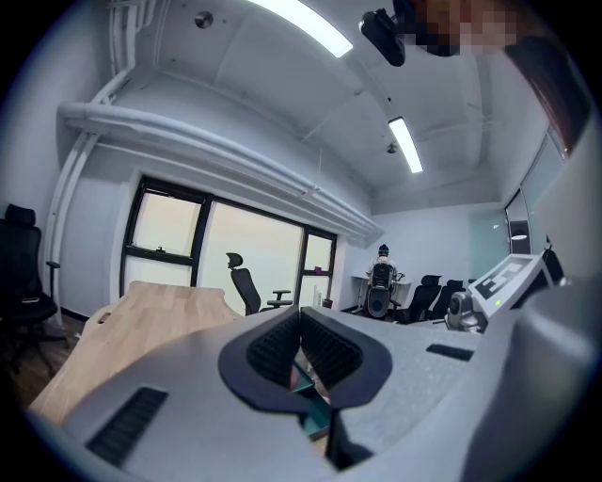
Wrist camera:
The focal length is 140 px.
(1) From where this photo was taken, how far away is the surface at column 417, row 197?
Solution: 2.9 m.
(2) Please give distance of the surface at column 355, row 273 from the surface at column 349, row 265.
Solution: 0.4 m.
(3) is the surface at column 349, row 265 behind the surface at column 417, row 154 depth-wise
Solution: Yes.
